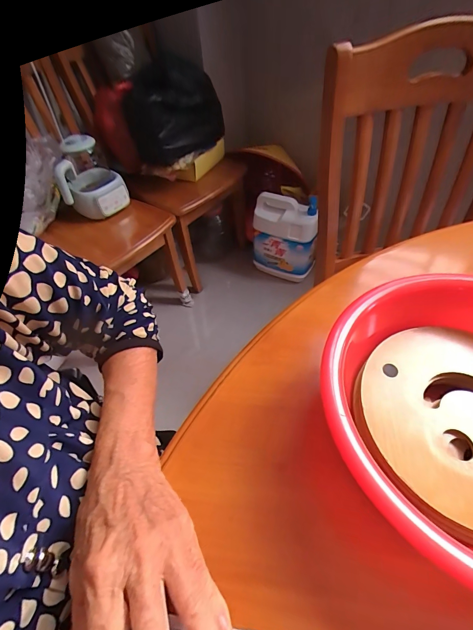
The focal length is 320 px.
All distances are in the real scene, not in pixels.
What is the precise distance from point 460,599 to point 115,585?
20.8 cm

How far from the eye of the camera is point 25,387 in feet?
0.762

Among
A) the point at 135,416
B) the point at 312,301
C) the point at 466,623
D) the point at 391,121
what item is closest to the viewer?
the point at 466,623

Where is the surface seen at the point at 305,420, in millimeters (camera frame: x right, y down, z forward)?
(62, 95, 288)

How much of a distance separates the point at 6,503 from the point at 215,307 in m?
1.297

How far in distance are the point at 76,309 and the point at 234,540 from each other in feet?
0.746

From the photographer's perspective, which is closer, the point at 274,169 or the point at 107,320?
the point at 107,320

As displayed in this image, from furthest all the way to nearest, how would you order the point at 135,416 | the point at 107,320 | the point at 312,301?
the point at 312,301 → the point at 107,320 → the point at 135,416

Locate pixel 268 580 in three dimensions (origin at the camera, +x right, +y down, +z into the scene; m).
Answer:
(0.022, 0.180, 0.219)

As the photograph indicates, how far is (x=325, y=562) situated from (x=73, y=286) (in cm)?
28.8

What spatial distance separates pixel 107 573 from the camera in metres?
0.181

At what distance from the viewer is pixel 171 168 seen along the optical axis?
1.145 metres

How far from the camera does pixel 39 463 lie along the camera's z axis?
0.222m

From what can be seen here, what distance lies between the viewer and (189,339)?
1469 mm

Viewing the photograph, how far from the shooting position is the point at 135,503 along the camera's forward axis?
0.218 m

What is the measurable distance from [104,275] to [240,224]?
120.0 cm

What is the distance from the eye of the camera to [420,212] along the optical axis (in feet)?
3.178

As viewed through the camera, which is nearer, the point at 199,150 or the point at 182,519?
the point at 182,519

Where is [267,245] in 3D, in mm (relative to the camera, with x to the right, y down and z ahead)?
(132, -290, 1348)

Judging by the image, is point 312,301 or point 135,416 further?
point 312,301

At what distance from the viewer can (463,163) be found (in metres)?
0.739

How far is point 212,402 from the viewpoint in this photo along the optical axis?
30.5cm

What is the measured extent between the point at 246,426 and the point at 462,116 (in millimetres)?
744
